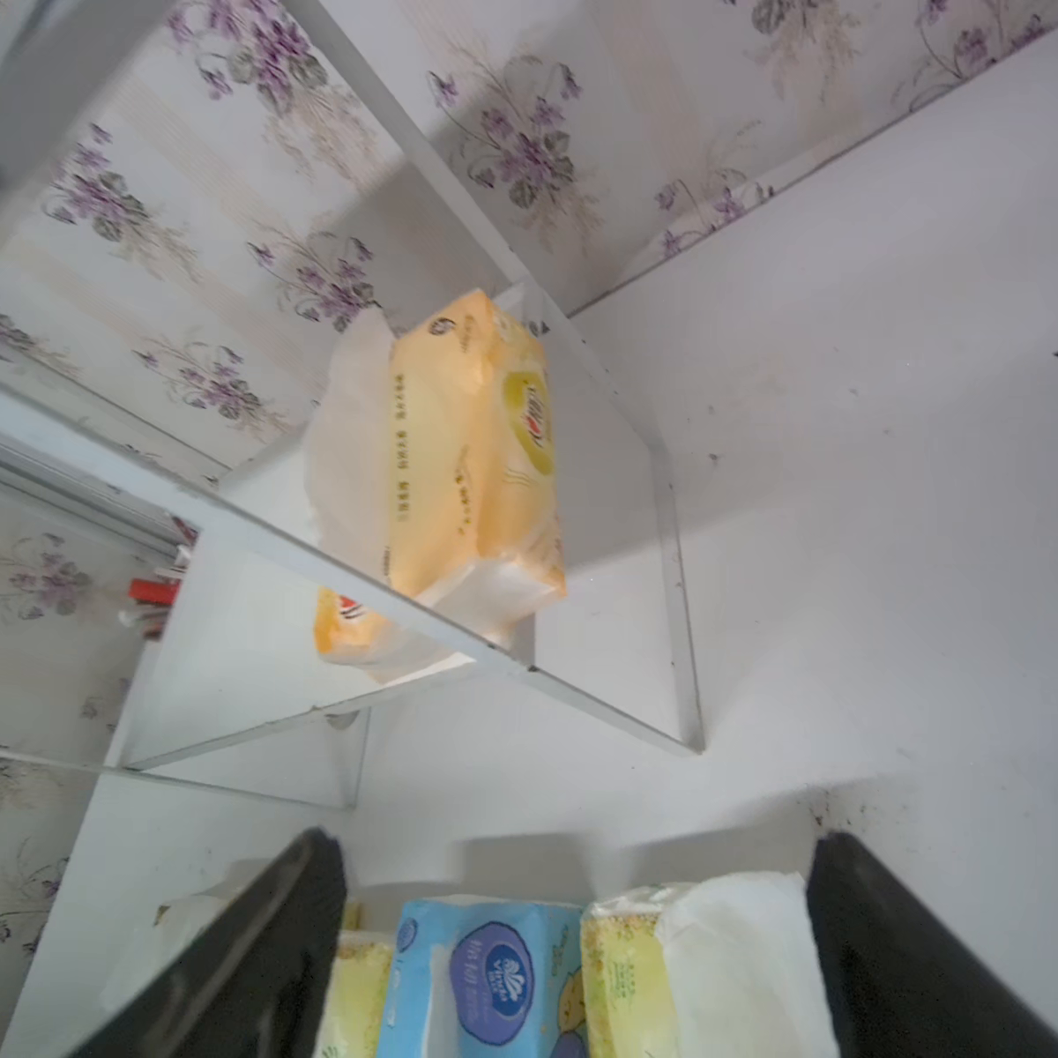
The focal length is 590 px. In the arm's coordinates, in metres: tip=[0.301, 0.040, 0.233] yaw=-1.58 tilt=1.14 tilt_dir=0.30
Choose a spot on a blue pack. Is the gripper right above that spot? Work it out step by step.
Blue pack: at (483, 986)
Going straight down, the gripper lands at: (861, 916)
Gap right in the picture: about -0.157 m
Gap up in the picture: about -0.026 m
Picture right, in the arm's axes = (cos(yaw), sin(yaw)) = (cos(-1.58), sin(-1.58)) = (-0.009, -1.000)
Picture up, in the arm's axes = (-sin(yaw), cos(yaw)) = (1.000, -0.009)
Move = gap right * picture right + gap up * picture up = -0.157 * (-0.009, -1.000) + (-0.026) * (1.000, -0.009) = (-0.025, 0.157) m
New position = tip + move = (0.301, 0.040) + (-0.025, 0.157) = (0.276, 0.197) m
Distance to move = sqrt((-0.025)^2 + 0.157^2) = 0.159 m
Lined up (within 0.02 m)? 0.159 >= 0.02, so no
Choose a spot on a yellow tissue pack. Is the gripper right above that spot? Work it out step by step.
Yellow tissue pack: at (472, 560)
Going straight down, the gripper lands at: (861, 916)
Gap right in the picture: about -0.054 m
Gap up in the picture: about 0.082 m
Picture right, in the arm's axes = (cos(yaw), sin(yaw)) = (cos(-1.58), sin(-1.58)) = (-0.009, -1.000)
Picture up, in the arm's axes = (-sin(yaw), cos(yaw)) = (1.000, -0.009)
Move = gap right * picture right + gap up * picture up = -0.054 * (-0.009, -1.000) + 0.082 * (1.000, -0.009) = (0.082, 0.053) m
New position = tip + move = (0.301, 0.040) + (0.082, 0.053) = (0.383, 0.093) m
Distance to move = sqrt(0.082^2 + 0.053^2) = 0.098 m
Lined up (within 0.02 m)? 0.098 >= 0.02, so no
